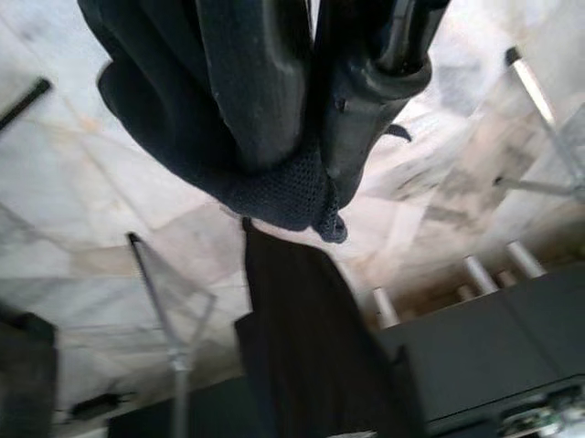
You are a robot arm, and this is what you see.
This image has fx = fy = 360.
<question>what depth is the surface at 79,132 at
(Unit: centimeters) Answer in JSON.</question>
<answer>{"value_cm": 77.3}</answer>
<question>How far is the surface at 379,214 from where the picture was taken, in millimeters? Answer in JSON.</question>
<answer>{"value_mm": 1146}</answer>
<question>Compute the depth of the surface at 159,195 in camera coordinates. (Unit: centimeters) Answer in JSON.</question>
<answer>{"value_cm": 92.3}</answer>
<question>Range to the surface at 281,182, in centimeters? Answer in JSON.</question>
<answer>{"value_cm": 7.4}</answer>
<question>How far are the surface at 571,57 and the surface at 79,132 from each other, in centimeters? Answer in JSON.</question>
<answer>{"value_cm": 116.7}</answer>
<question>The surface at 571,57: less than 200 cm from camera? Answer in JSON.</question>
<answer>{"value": true}</answer>
